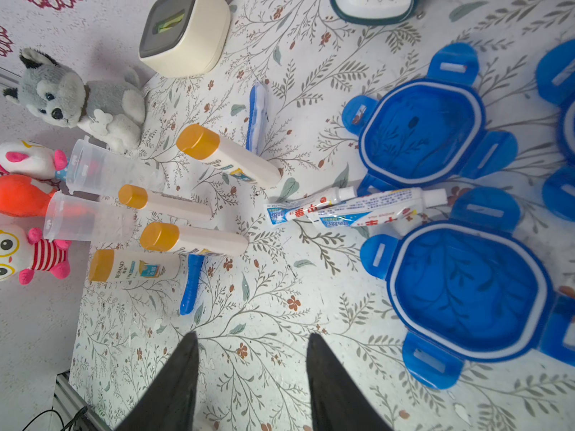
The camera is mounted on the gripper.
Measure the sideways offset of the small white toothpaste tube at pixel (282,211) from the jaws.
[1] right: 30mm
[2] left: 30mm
[1] right: 30mm
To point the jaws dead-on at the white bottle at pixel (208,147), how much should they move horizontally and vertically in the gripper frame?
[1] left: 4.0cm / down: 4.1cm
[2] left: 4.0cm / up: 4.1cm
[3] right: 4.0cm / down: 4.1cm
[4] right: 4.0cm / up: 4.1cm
[2] left: 4.0cm / up: 4.1cm
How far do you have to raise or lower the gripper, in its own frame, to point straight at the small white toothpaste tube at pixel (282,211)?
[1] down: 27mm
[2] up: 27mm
[1] down: 27mm
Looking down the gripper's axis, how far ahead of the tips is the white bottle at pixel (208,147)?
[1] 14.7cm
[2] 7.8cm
[1] 14.7cm
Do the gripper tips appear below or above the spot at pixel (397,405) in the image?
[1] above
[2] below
[1] above
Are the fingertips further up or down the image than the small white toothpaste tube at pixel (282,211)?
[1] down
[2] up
[1] down
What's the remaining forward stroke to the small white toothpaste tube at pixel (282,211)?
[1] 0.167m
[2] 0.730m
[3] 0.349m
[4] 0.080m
[1] 0.167m
